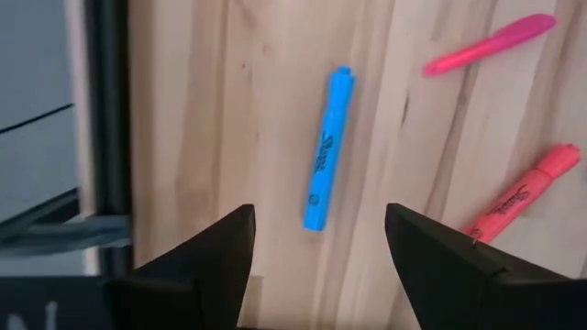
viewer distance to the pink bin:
No pink bin visible
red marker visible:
Yes
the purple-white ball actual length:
No purple-white ball visible
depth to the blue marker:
8.5 in
